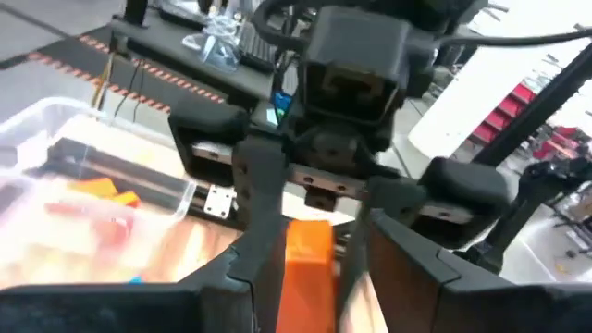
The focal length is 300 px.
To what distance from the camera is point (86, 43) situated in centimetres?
249.9

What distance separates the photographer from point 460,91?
3784 millimetres

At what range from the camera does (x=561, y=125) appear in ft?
11.72

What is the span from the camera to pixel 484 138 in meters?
4.79

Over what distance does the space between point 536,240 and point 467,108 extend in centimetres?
187.0

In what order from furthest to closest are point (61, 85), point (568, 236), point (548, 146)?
1. point (568, 236)
2. point (548, 146)
3. point (61, 85)

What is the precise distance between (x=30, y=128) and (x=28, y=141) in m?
0.02

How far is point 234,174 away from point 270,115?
825mm

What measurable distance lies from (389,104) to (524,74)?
4296 millimetres

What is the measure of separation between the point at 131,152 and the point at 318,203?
1.885 ft

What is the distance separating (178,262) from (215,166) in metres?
0.40

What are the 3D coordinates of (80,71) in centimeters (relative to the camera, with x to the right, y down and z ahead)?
(-160.6, -71.8, 217.7)

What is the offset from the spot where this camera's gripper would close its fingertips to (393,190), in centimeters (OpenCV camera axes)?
(3.7, -0.9, 3.8)

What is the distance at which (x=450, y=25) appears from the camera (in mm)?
173

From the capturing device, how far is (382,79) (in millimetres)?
129

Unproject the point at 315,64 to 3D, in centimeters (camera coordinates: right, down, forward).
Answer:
(0.8, -4.7, 13.3)

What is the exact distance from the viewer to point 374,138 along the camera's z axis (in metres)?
0.16

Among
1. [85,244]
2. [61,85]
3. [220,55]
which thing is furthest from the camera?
[61,85]

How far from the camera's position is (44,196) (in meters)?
0.37

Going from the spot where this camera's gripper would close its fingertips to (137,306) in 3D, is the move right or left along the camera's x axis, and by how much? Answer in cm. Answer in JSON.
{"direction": "left", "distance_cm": 2.9}

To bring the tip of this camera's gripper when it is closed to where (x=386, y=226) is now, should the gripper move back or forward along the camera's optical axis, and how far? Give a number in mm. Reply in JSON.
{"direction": "back", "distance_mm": 21}

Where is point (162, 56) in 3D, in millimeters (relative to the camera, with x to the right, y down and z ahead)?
(-378, -312, 826)

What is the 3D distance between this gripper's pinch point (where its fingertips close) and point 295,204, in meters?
0.67

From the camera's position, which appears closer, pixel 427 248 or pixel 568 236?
pixel 427 248

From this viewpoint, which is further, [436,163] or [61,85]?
[61,85]

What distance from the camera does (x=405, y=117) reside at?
4877 mm

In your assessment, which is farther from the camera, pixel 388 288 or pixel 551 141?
pixel 551 141
